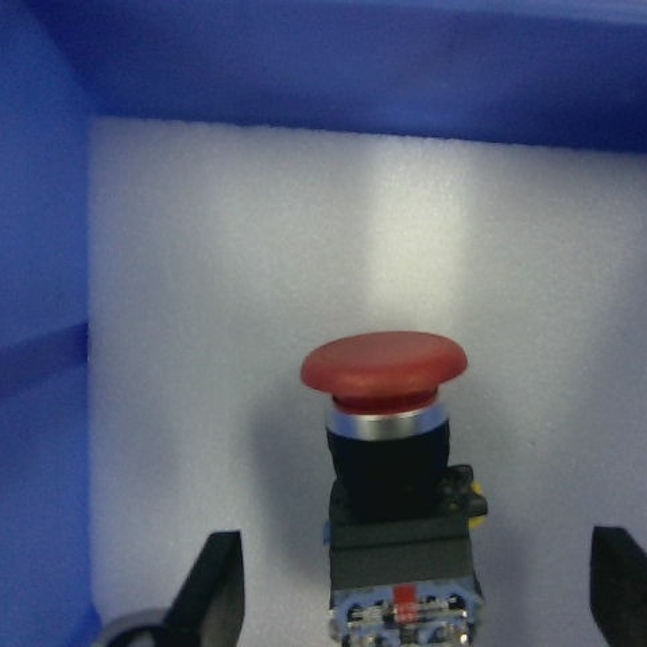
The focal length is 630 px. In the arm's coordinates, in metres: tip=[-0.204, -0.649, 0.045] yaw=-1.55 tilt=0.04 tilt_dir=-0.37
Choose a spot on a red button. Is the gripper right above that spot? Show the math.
Red button: pixel (375, 371)
Spot straight below the gripper: (414, 549)
Offset right in the image ≈ -0.010 m
Offset up in the image ≈ 0.049 m
Image right, in the arm's axes = (cos(yaw), sin(yaw)) = (cos(-1.55), sin(-1.55)) = (0.021, -1.000)
Image up, in the arm's axes = (-sin(yaw), cos(yaw)) = (1.000, 0.021)
Move = offset right * image right + offset up * image up = -0.010 * (0.021, -1.000) + 0.049 * (1.000, 0.021) = (0.049, 0.011) m
Goal = tip + move = (-0.204, -0.649) + (0.049, 0.011) = (-0.155, -0.638) m
Distance to move = sqrt(0.049^2 + 0.011^2) = 0.050 m
Lined up (within 0.02 m)? 0.050 >= 0.02, so no
